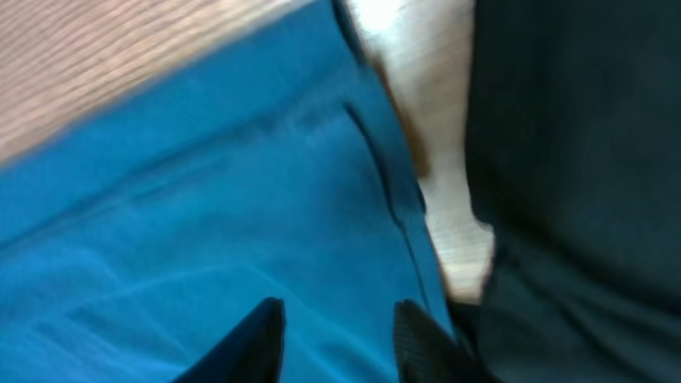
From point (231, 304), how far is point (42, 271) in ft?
0.57

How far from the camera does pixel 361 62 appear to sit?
14.9 cm

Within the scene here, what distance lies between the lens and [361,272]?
205mm

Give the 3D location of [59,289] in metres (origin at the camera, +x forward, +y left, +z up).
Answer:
(0.292, 0.238, -0.085)

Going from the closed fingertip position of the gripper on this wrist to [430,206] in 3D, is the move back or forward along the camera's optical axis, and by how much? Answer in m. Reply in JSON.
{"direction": "forward", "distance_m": 0.080}

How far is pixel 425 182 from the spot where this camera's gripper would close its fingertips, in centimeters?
9.4

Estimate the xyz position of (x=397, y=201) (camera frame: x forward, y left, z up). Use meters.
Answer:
(0.177, -0.031, -0.006)

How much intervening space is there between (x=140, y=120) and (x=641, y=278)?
26.2 centimetres

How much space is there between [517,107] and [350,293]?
0.14 m

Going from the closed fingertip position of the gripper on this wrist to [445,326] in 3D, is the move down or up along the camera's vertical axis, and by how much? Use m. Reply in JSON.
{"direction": "down", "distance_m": 0.046}

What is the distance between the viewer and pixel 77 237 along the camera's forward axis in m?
0.25

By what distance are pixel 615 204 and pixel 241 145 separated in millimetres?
175

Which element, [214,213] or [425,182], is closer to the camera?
[425,182]

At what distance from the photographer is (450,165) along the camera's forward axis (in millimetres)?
162

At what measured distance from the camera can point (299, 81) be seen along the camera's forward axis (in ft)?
0.52

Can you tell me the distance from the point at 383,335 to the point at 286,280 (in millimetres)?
73

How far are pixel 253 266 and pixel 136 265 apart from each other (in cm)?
9.8

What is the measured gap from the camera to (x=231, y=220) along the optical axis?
0.21 m

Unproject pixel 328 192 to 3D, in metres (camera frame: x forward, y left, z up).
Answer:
(0.184, 0.005, -0.001)

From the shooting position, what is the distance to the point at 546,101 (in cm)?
13.5

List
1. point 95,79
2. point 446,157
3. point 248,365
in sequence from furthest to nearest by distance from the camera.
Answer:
point 95,79 > point 446,157 > point 248,365

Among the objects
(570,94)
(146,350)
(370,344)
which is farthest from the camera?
(146,350)

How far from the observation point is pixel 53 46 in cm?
18.1

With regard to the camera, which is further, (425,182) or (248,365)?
(425,182)

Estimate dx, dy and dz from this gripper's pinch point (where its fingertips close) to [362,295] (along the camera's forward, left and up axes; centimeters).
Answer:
(11.8, -1.6, -3.0)

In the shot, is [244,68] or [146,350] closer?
[244,68]

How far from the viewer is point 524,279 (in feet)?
0.56
